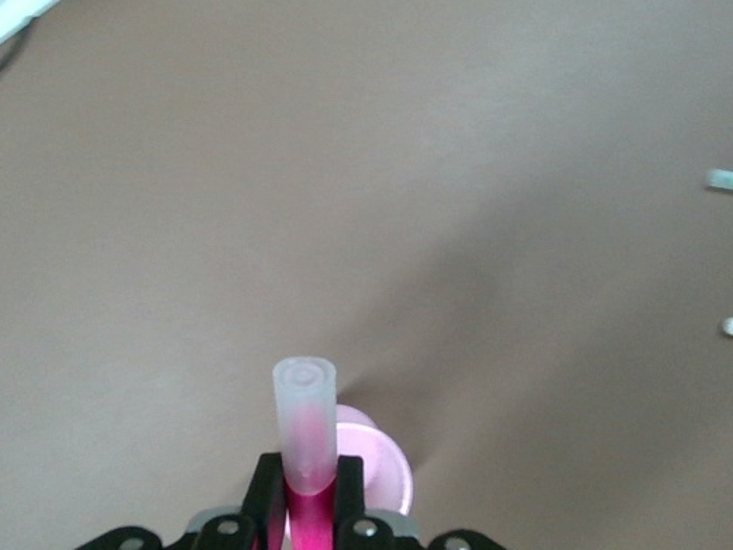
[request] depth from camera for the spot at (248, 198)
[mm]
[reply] 455 millimetres.
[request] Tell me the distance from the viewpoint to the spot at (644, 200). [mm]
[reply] 501 millimetres.
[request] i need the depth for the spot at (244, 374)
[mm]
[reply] 442 millimetres.
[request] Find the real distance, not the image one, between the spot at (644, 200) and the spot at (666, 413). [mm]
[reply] 191 millimetres.
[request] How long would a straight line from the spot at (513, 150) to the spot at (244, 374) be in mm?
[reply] 301 millimetres.
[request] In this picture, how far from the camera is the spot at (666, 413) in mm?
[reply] 487 millimetres.
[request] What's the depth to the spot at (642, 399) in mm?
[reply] 486 millimetres.
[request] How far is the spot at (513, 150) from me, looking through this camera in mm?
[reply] 488 millimetres.
